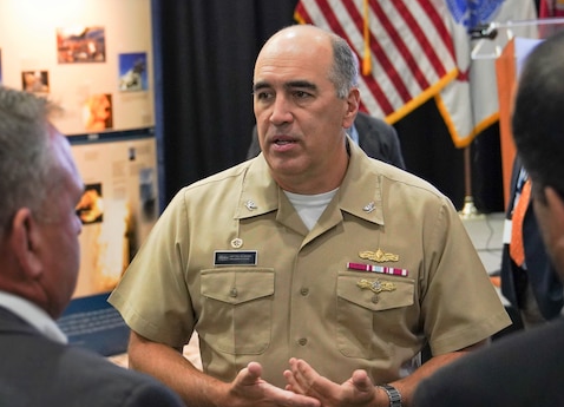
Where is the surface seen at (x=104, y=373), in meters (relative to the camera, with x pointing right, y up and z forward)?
(-0.21, -0.21, 1.32)

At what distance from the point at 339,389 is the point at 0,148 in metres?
1.14

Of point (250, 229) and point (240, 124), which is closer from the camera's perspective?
point (250, 229)

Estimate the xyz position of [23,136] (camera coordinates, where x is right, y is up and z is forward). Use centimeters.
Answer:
(-33, 9, 139)

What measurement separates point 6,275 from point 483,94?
246 inches

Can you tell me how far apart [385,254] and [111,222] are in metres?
3.05

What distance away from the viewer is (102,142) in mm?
5373

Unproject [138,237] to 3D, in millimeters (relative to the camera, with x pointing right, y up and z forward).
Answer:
(-736, -176, 5604)

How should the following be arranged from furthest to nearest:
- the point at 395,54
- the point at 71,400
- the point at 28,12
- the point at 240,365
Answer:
the point at 395,54 > the point at 28,12 > the point at 240,365 > the point at 71,400

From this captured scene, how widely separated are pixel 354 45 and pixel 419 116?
89 centimetres

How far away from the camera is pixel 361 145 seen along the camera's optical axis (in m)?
4.35

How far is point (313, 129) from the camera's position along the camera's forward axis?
2696 millimetres

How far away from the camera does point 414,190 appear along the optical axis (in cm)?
266

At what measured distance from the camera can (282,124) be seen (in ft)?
8.87

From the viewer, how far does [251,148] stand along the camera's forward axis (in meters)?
4.54

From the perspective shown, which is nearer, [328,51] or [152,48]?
[328,51]

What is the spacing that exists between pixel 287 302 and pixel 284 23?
523cm

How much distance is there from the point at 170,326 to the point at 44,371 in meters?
1.32

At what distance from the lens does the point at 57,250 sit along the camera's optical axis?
1.42 metres

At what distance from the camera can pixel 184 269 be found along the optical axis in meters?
2.63

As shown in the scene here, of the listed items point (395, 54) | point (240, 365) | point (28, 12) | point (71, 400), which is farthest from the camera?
point (395, 54)

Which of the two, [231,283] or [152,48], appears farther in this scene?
[152,48]

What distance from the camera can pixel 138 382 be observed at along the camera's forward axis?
4.32 feet
